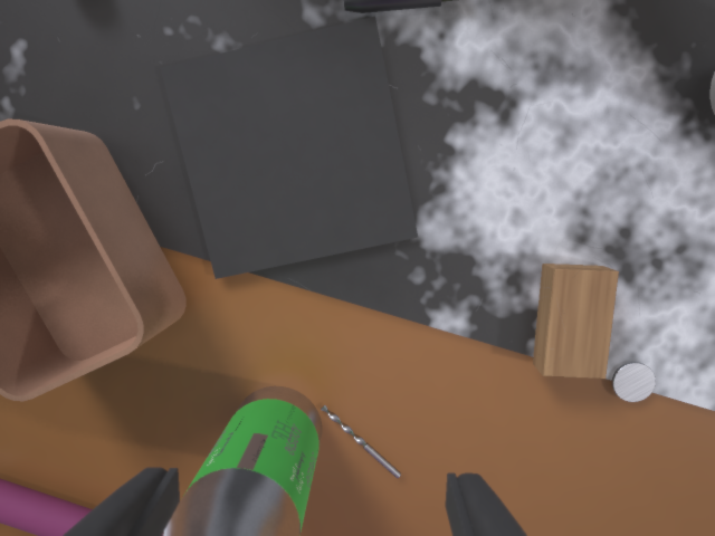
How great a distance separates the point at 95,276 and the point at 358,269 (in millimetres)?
122

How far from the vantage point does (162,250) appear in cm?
23.4

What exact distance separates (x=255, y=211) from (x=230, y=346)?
67mm

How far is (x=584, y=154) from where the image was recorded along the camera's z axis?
21.8 centimetres

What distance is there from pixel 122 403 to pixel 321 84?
0.591 ft

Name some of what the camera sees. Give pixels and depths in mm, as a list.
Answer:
- tray [65,266]: 232 mm
- block [574,321]: 214 mm
- bottle [255,470]: 173 mm
- coin [634,382]: 231 mm

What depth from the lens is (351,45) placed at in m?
0.211

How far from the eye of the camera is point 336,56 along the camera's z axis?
21.2cm

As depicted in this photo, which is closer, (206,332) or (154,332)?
(154,332)

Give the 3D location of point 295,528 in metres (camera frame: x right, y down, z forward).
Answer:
(-0.021, 0.087, 0.168)

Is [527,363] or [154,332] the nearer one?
[154,332]

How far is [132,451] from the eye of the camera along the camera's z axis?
0.825ft

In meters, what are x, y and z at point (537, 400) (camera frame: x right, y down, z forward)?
(0.086, 0.063, 0.239)

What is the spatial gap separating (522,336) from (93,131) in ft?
0.708

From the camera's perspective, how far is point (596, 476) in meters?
0.244

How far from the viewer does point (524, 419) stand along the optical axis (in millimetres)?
241

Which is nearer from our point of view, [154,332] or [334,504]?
[154,332]

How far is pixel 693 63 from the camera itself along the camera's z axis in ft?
0.688
